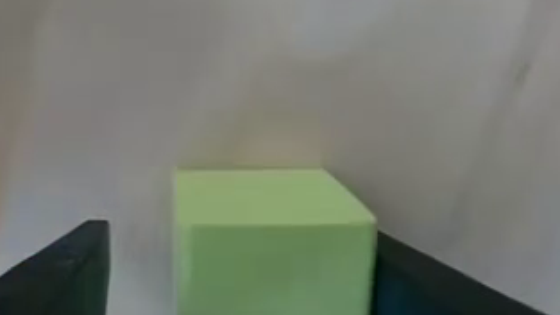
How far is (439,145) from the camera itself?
0.123m

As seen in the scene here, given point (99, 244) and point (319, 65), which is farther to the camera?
point (319, 65)

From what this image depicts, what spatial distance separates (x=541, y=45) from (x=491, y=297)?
6.2 centimetres

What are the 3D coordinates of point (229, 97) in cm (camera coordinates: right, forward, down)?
(-1.0, 11.1, -1.1)

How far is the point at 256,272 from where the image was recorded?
0.087m

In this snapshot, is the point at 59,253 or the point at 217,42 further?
the point at 217,42

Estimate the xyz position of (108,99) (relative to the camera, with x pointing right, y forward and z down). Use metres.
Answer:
(-0.033, 0.106, -0.011)

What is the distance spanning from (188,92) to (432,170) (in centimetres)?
5.2

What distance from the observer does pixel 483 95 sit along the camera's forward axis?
0.400 feet

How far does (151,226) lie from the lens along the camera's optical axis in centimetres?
11.4

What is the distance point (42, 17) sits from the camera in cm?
10.0

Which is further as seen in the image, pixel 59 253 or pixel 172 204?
pixel 172 204

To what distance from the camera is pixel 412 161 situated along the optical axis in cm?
12.2

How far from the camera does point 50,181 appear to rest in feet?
0.352

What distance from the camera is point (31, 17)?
100 millimetres

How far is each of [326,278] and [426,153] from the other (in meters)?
0.044

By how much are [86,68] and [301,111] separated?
4.2 cm

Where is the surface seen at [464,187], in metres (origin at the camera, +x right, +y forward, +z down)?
(0.037, 0.126, 0.006)

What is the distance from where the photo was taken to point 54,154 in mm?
106

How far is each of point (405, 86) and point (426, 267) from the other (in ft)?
0.135
